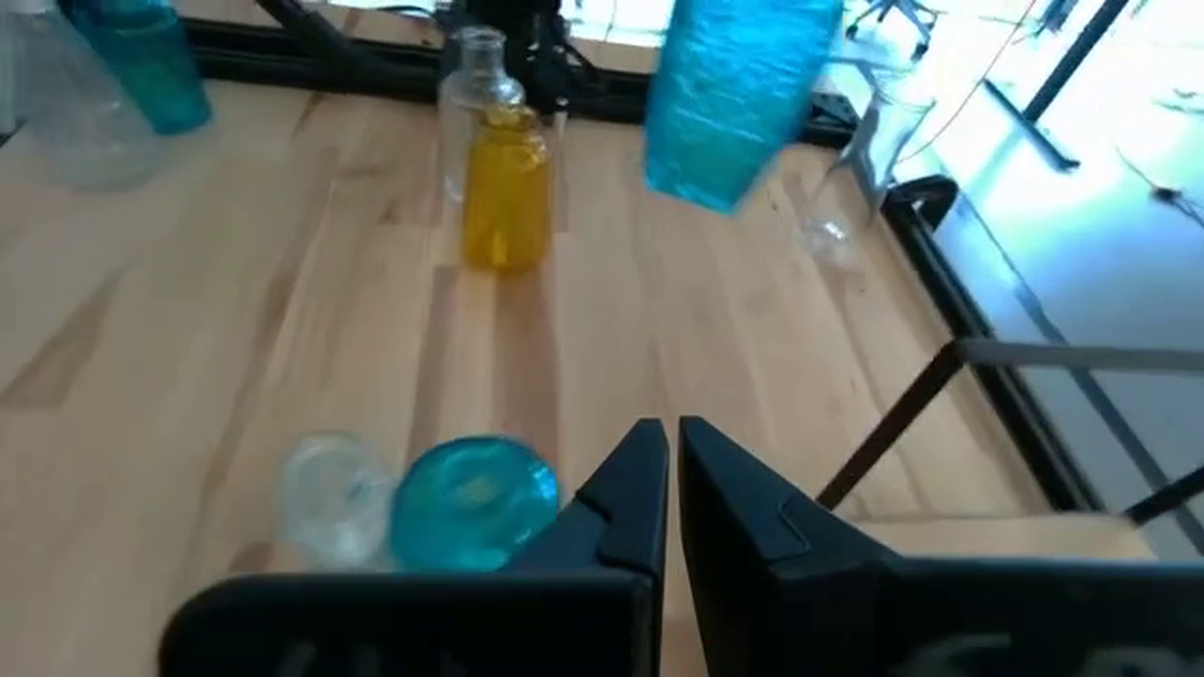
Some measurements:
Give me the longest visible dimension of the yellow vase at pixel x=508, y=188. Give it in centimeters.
The longest visible dimension of the yellow vase at pixel x=508, y=188 is 11.3 centimeters.
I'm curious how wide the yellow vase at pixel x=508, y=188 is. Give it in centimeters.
A gripper closing on the yellow vase at pixel x=508, y=188 needs an opening of about 5.4 centimeters.
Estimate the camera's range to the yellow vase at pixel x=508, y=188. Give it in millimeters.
Looking through the camera, the yellow vase at pixel x=508, y=188 is about 403 millimeters away.
